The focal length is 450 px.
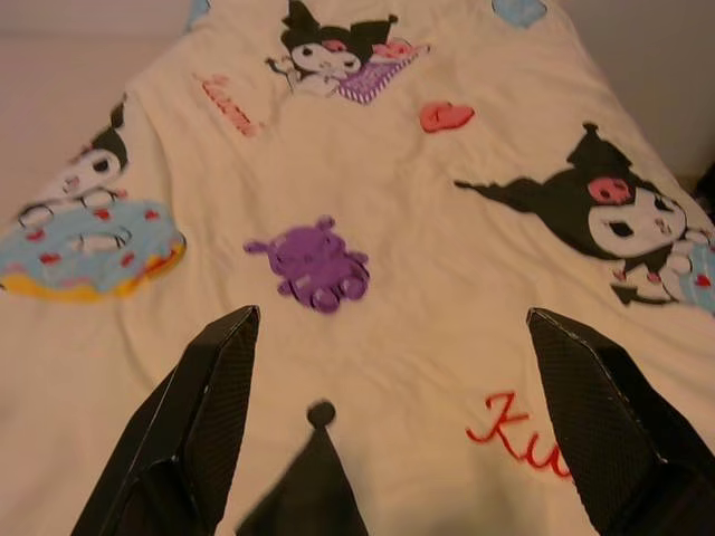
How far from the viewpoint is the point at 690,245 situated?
422 mm

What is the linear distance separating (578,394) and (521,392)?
259 mm

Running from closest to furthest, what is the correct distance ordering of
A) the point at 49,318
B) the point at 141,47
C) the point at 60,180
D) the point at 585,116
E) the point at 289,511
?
the point at 289,511 < the point at 49,318 < the point at 60,180 < the point at 585,116 < the point at 141,47

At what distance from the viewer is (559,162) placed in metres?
0.519

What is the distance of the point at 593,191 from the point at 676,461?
0.473 m

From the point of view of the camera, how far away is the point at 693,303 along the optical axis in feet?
1.239

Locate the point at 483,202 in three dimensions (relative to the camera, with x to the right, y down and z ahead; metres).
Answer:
(0.133, -0.066, 0.483)

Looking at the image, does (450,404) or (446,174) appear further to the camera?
(446,174)

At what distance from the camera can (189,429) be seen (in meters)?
0.070

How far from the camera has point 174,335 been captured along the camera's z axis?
14.59 inches

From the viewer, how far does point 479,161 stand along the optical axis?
21.18 inches

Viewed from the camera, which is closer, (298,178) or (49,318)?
(49,318)

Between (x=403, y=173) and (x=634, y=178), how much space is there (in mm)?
246

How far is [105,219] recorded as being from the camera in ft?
1.414

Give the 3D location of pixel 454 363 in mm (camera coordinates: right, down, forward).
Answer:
(74, 74, 349)

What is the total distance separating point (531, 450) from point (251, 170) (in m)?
0.400

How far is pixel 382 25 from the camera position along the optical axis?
774mm

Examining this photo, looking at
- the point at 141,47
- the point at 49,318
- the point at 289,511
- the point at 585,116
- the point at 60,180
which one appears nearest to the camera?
the point at 289,511

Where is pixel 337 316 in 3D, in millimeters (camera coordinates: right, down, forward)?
(-16, 43, 383)

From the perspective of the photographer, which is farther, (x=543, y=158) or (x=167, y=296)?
(x=543, y=158)

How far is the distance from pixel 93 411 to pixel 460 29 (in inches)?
29.23

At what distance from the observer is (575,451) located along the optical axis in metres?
0.089

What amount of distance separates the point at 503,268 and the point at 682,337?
0.470 feet
